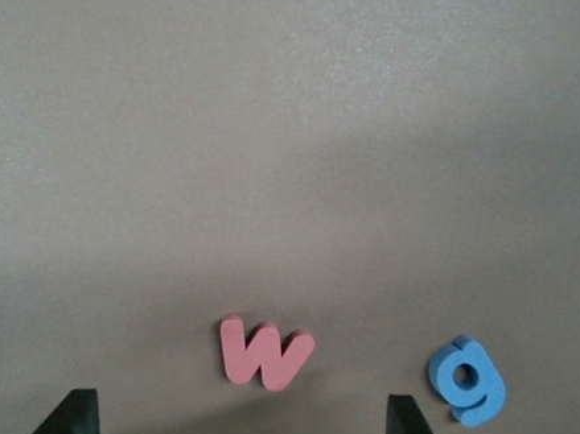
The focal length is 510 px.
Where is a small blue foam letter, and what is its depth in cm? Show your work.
Location: (477, 393)
Edges: (445, 347), (492, 417)
Size in pixels = √((492 - 445)² + (417 - 347)²) = 84 px
True size ≈ 3.5 cm
Depth = focal length × true size / size in pixels = 510 × 3.5 / 84 = 21.2 cm
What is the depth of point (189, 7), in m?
0.183
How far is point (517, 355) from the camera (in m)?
0.210
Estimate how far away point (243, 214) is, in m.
0.194
